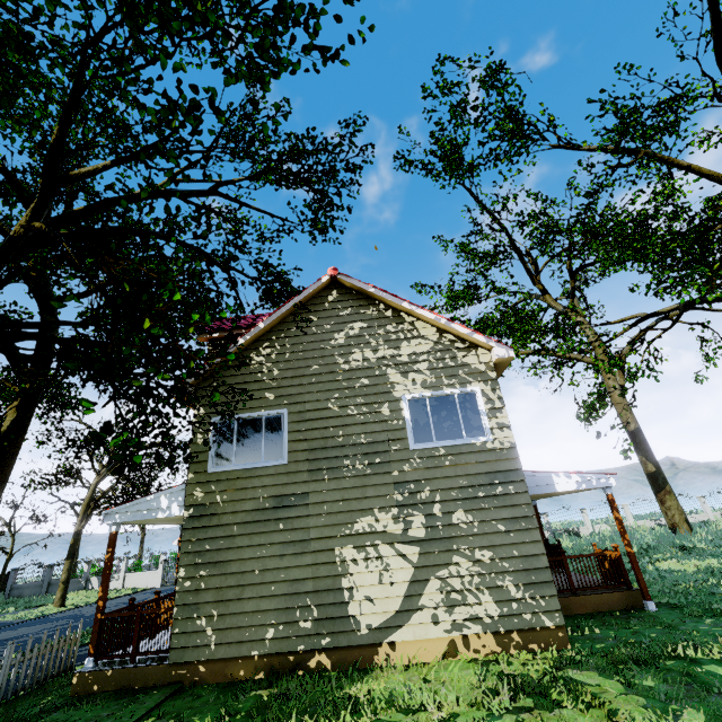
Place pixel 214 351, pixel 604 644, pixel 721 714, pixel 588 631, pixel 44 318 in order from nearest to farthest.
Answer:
pixel 721 714
pixel 604 644
pixel 588 631
pixel 214 351
pixel 44 318

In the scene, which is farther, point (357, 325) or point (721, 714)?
point (357, 325)

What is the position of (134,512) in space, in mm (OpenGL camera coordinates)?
(-5429, -3642, -8664)

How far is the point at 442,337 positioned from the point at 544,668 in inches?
278

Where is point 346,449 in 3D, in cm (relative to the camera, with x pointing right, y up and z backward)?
(-35, -218, -888)

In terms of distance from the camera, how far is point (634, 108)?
51.8 feet

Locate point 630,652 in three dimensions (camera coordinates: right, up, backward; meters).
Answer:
(4.59, -4.98, -6.16)

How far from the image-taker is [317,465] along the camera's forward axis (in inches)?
345

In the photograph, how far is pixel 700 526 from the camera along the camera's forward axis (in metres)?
26.2

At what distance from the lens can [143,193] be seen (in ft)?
13.3

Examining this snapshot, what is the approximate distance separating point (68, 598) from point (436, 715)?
33.2 m

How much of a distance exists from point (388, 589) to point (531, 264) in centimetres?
3126

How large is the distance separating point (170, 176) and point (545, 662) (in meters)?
9.18

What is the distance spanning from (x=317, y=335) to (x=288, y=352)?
37.4 inches

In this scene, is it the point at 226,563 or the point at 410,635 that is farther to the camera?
the point at 226,563

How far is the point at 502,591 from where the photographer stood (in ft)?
24.4

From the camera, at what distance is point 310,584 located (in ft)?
25.4

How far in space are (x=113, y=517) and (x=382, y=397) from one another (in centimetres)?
712

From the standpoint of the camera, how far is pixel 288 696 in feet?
20.3

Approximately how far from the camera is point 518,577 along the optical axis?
7.52 metres

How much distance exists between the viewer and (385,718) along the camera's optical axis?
5.17m

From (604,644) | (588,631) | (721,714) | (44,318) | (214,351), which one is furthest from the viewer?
(44,318)

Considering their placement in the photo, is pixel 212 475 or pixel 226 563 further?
pixel 212 475
